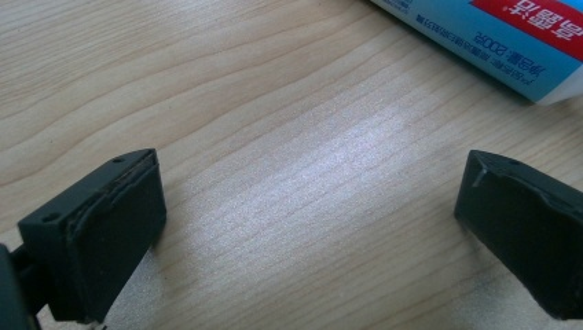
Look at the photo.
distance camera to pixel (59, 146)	10.5 cm
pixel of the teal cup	Can't see any teal cup
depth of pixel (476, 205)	7.7 cm
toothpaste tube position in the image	(494, 41)
